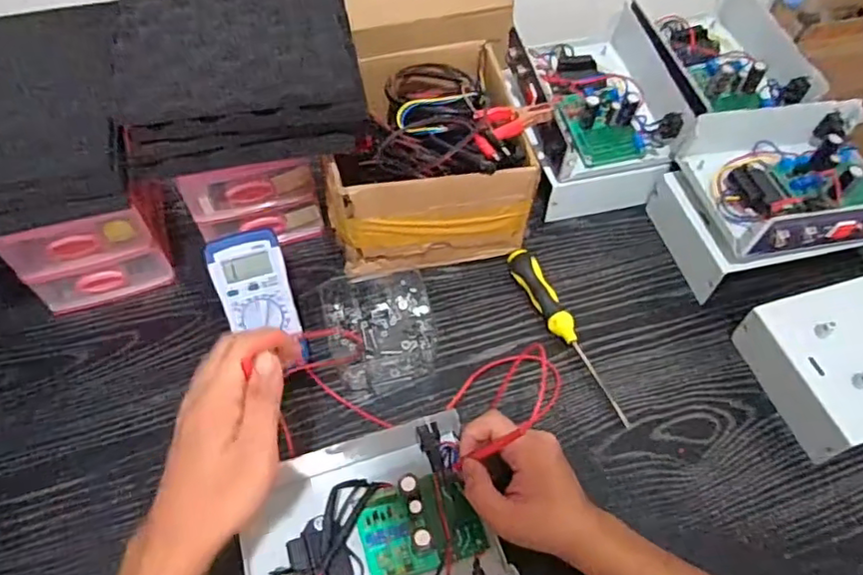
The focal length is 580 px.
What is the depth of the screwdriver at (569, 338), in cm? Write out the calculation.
Edges: (513, 251), (624, 429)
Real span across the view: about 21.3 cm
Span in pixels = sqrt((624 - 513)^2 + (429 - 251)^2) = 210 px
Depth = focal length * real span / span in pixels = 580 * 21.3 / 210 = 58.8 cm
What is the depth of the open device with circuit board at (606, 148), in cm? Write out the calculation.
Edges: (627, 3), (627, 209)
Real span across the view: about 24.3 cm
Span in pixels = 209 - 3 = 206 px
Depth = focal length * real span / span in pixels = 580 * 24.3 / 206 = 68.4 cm
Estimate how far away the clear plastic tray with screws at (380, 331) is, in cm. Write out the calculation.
Edges: (371, 276), (371, 401)
Real span across the view: about 12.9 cm
Span in pixels = 401 - 276 = 125 px
Depth = focal length * real span / span in pixels = 580 * 12.9 / 125 = 59.9 cm
